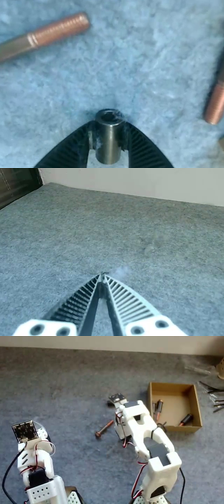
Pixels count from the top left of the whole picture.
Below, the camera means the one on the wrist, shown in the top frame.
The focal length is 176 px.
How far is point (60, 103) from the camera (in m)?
0.113
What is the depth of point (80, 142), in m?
0.101
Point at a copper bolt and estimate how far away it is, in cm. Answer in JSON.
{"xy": [34, 37], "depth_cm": 8.6}
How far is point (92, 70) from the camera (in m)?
0.101
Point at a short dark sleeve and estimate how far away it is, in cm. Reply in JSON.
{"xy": [108, 141], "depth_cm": 10.5}
